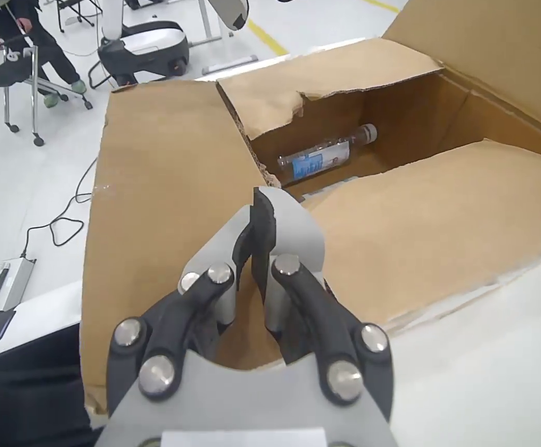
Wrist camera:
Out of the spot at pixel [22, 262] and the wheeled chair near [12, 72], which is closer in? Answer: The spot at pixel [22, 262] is closest.
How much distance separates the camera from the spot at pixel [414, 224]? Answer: Roughly 6.6 inches from the viewpoint.
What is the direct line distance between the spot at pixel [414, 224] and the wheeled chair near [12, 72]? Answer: roughly 89.5 inches
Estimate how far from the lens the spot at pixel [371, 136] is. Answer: Estimated at 14.7 inches.
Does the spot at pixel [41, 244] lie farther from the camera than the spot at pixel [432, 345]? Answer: Yes.
